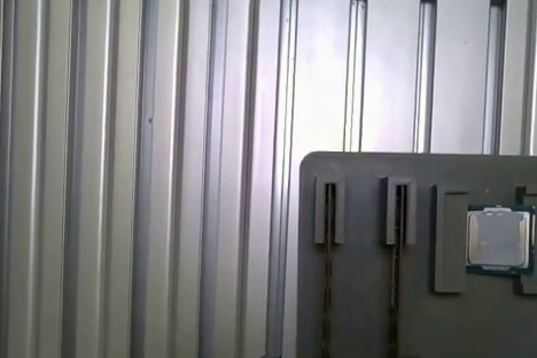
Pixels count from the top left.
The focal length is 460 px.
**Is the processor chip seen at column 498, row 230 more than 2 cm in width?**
yes

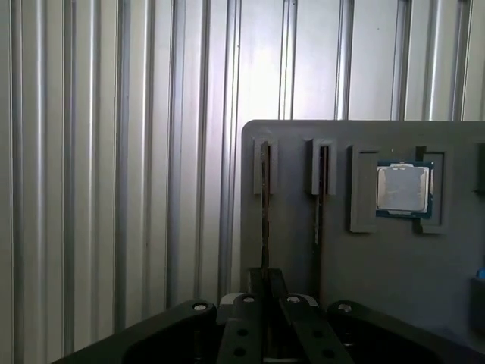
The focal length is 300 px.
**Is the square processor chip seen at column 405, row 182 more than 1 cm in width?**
yes

